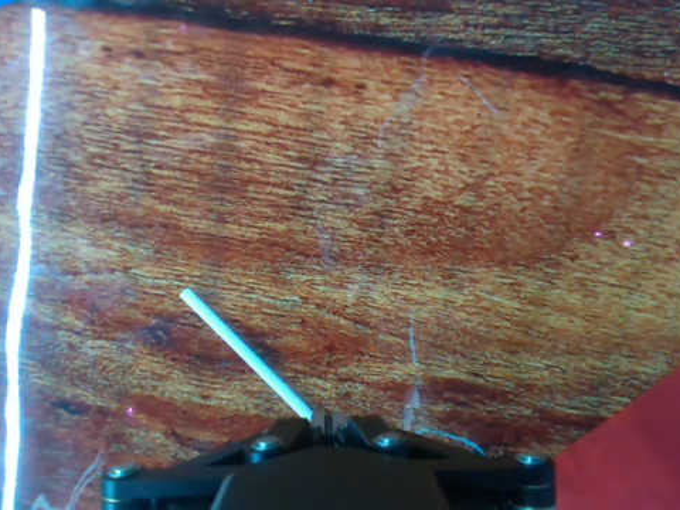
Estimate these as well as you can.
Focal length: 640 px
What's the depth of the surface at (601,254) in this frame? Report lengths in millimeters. 293mm
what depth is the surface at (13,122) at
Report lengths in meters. 0.314m
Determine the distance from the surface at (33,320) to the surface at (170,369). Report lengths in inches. 3.1in
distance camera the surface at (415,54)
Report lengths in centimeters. 28.0cm
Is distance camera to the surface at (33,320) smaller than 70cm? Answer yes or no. yes
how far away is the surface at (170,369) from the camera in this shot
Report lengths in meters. 0.341m
